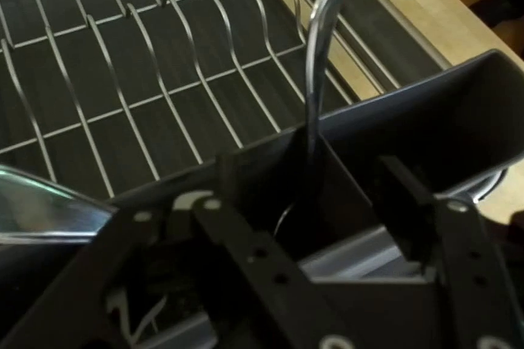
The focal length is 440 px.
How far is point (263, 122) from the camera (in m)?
0.316
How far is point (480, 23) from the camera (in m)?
0.444
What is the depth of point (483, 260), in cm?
9.3
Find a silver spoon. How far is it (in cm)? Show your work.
Pixel: (10, 208)
Edge pixels: (17, 244), (39, 178)
Span in pixels = sqrt((39 - 17)^2 + (244 - 178)^2) = 70 px
Real span: about 1.9 cm
Distance = focal length * real span / span in pixels = 440 * 1.9 / 70 = 11.9 cm
